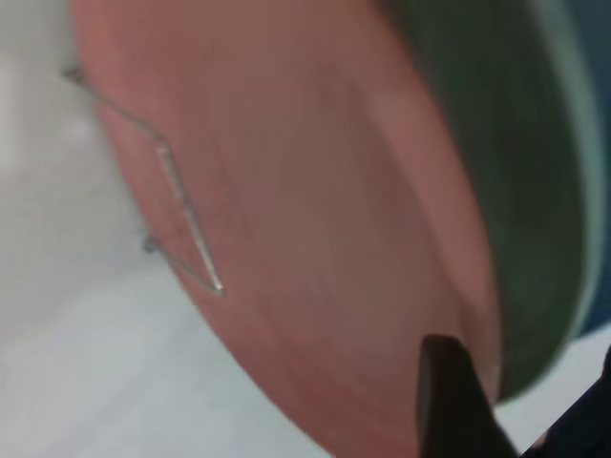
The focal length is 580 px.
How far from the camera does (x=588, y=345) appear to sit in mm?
525

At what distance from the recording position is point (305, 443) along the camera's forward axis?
1.250 ft

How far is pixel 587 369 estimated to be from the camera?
53.5 centimetres

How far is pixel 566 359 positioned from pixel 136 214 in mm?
406

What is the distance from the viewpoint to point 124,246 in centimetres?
28.6

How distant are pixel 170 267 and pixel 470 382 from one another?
8.65 inches

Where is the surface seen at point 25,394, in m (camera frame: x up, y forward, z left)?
(-0.077, 0.280, 0.131)

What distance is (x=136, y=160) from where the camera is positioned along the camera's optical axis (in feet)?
0.86

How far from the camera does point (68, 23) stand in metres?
0.25

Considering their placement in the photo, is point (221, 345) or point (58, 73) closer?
point (58, 73)

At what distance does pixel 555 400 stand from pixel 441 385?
47.9cm

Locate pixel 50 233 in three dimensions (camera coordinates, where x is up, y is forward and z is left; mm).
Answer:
(0, 267, 114)

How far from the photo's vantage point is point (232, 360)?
0.34m

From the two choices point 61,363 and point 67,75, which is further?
point 61,363

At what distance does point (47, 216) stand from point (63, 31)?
0.08 meters

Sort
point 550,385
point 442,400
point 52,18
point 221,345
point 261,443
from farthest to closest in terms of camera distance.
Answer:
point 550,385 > point 261,443 > point 221,345 > point 52,18 > point 442,400

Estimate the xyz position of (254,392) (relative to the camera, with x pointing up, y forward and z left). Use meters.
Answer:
(-0.096, 0.350, 0.028)

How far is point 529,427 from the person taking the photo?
0.51 meters

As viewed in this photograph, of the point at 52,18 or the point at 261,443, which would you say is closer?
the point at 52,18

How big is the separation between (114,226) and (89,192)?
0.02 m

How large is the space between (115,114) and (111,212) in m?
0.05

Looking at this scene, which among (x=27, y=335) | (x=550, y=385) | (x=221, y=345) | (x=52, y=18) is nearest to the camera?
(x=52, y=18)

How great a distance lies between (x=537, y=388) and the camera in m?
0.50
